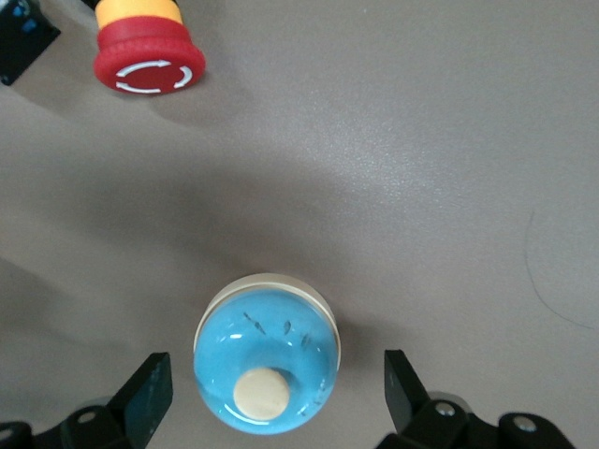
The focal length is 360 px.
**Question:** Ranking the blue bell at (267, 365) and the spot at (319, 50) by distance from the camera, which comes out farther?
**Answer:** the spot at (319, 50)

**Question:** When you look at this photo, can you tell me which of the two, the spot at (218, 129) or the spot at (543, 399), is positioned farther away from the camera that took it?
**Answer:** the spot at (543, 399)

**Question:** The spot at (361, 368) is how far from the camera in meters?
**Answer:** 0.170 metres

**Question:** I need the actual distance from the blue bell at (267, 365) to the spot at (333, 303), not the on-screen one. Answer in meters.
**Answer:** 0.047 metres

